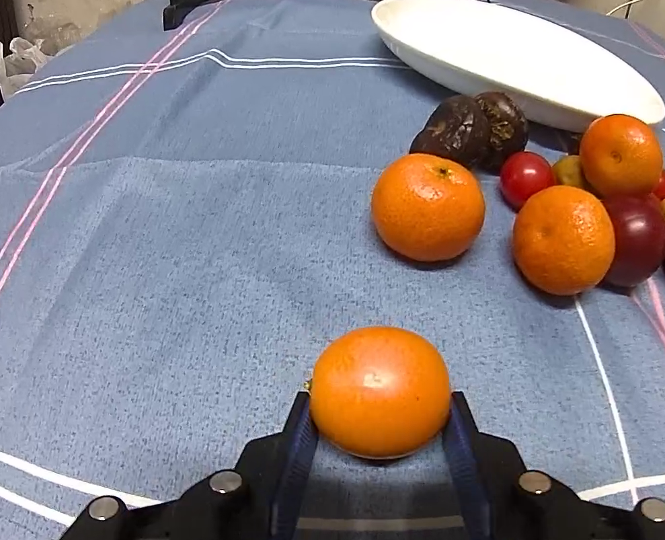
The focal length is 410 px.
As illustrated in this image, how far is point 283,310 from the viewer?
5.91 inches

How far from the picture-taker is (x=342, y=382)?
9.7 cm

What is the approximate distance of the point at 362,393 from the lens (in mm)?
95

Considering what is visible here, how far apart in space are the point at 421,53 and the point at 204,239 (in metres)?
0.169

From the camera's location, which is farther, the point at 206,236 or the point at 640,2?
the point at 640,2

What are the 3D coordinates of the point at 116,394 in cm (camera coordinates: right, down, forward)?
(-7.8, 4.2, 12.9)

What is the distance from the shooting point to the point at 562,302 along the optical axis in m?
0.152

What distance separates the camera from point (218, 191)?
0.631ft

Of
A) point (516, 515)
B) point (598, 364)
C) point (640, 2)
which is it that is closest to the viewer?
point (516, 515)

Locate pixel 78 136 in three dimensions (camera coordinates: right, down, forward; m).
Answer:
(-0.178, -0.095, 0.238)

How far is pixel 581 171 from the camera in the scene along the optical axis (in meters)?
0.178

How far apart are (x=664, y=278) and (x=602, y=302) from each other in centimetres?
5.5

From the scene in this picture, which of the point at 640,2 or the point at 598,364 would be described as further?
the point at 640,2

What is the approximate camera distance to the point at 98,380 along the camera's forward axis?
131 millimetres

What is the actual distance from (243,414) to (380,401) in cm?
5.3

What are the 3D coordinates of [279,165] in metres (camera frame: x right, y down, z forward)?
(-0.027, -0.053, 0.204)

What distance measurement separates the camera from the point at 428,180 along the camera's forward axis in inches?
5.72

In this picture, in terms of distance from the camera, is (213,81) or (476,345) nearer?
(476,345)

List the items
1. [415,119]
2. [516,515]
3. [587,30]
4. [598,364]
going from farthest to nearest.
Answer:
[587,30] → [415,119] → [598,364] → [516,515]

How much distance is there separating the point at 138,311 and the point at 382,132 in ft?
0.523

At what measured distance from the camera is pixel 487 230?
0.584 feet

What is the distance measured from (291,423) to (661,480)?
0.130 meters

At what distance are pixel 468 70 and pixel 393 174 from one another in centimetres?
11.3
